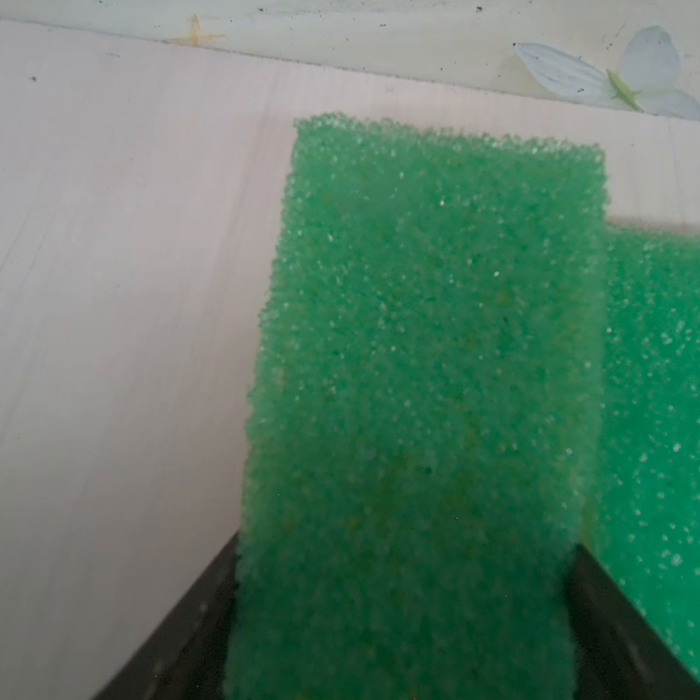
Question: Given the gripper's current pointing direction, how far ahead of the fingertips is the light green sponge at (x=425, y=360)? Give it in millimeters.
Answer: approximately 11 mm

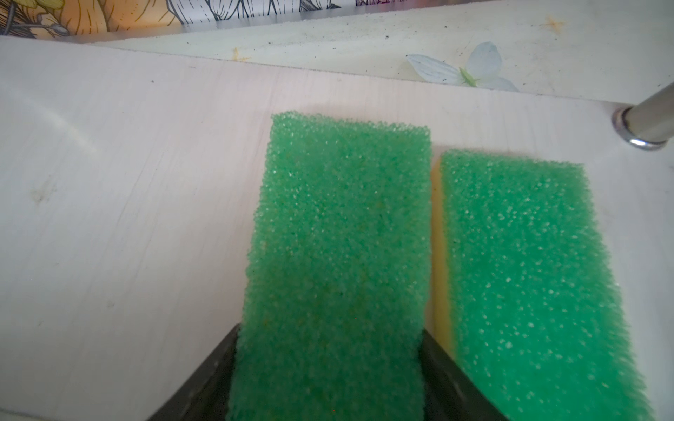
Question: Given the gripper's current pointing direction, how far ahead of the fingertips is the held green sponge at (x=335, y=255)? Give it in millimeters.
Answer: approximately 8 mm

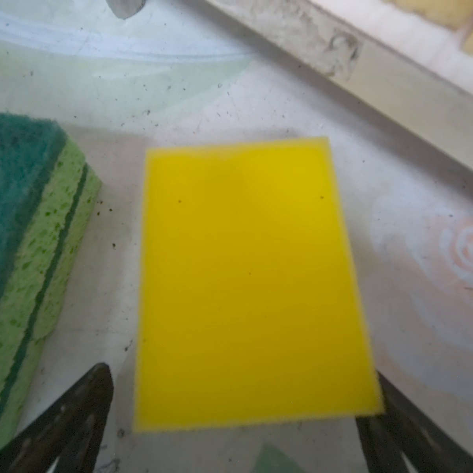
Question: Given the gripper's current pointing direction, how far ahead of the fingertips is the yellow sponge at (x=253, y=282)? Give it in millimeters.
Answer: approximately 6 mm

